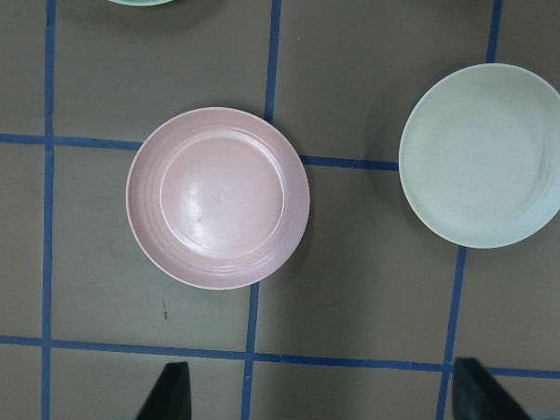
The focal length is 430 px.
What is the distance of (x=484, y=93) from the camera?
480mm

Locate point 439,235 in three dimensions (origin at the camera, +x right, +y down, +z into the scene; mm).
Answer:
(179, 28, 483)

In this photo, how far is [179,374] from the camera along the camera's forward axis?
0.137 metres

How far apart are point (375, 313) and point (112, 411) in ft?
1.123

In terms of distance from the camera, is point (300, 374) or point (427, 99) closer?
point (427, 99)

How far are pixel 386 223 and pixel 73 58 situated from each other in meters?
0.398

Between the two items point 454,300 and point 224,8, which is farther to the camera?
point 454,300

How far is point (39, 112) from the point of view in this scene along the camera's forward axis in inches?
19.09

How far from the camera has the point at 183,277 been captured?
1.631ft

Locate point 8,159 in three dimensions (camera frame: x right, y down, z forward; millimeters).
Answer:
(-306, -57, 490)

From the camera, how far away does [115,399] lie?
526 mm

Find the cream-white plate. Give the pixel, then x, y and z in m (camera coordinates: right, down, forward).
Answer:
(487, 155), at (0.238, -0.062, 0.493)

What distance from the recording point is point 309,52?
18.97 inches

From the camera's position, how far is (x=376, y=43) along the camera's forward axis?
1.580 feet

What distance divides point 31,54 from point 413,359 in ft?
1.850

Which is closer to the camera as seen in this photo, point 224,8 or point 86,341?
point 224,8

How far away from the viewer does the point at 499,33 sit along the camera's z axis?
0.482 m

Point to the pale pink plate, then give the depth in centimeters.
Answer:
[218,196], 49.7 centimeters

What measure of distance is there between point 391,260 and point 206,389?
275mm
